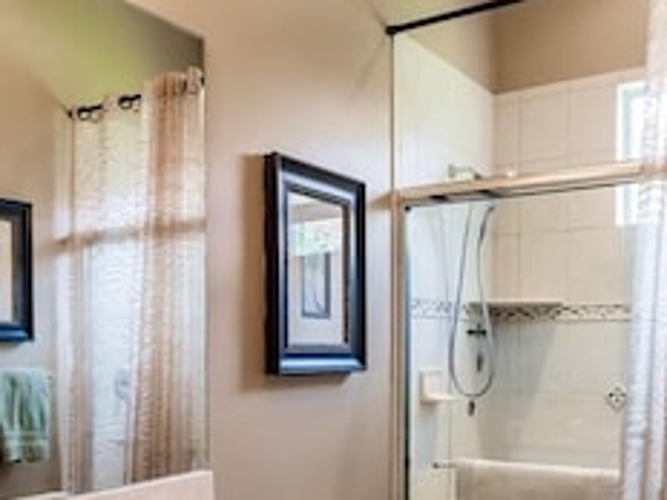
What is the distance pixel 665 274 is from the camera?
217cm

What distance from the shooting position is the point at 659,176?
7.26 feet

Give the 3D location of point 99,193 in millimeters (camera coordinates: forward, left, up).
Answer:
(1655, 495, 109)

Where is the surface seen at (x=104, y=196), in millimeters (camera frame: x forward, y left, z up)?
(1670, 487, 104)

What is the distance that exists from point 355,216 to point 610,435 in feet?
3.96

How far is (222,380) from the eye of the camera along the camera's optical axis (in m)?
1.93

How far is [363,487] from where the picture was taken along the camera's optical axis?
7.97ft

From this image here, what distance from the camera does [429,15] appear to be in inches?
118

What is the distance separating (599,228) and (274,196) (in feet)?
4.43

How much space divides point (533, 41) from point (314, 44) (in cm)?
136

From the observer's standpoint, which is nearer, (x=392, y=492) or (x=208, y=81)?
(x=208, y=81)

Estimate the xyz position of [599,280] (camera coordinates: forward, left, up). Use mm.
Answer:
(2894, -937, -128)

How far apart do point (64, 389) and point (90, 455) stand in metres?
0.15

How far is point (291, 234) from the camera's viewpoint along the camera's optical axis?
2174mm

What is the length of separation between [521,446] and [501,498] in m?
0.24

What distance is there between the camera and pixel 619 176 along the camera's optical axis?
7.78 ft

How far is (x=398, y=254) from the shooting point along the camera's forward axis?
2720 mm

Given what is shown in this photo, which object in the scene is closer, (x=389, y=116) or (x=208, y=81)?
(x=208, y=81)

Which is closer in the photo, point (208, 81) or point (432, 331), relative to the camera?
point (208, 81)

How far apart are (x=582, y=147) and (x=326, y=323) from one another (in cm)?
151

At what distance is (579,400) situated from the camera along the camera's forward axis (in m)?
2.87
